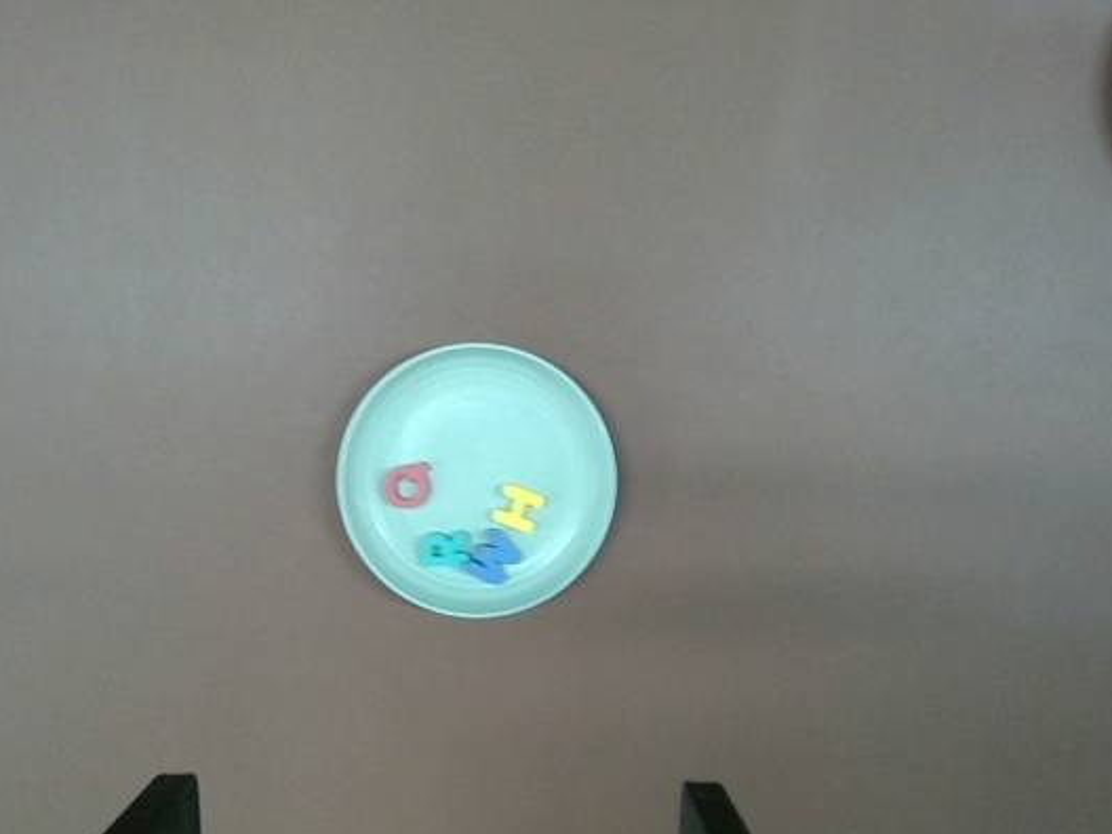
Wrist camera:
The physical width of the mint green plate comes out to 7.9 inches.
